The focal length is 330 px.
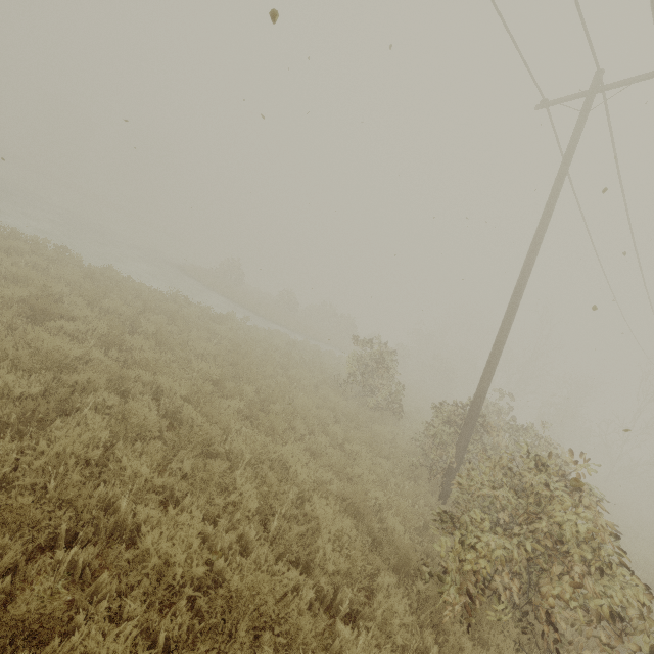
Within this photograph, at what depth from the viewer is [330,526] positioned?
4.68m

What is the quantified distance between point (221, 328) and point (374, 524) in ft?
30.2

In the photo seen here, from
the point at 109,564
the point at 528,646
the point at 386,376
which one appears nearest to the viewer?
the point at 109,564

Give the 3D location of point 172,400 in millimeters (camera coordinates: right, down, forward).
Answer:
(-3044, 1437, 6430)

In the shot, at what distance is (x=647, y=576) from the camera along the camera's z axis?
9.59 metres

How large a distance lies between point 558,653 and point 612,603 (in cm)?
89

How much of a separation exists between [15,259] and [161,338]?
15.4 feet

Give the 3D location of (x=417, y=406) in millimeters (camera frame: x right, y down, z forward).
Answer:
(4931, 4318, 17828)

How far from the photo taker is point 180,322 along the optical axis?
10.5 m

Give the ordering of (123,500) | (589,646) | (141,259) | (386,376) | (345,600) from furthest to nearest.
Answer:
(141,259)
(386,376)
(589,646)
(345,600)
(123,500)

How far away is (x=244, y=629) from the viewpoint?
283cm

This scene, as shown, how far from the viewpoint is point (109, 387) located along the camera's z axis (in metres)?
5.64

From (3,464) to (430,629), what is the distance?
5.23m

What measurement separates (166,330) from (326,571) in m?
7.67

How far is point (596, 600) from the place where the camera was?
397 centimetres

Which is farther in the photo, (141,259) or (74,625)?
(141,259)

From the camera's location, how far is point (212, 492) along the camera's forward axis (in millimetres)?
4379

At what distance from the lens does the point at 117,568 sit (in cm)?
333

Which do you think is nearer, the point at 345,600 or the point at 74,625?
the point at 74,625

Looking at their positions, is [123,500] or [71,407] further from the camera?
[71,407]
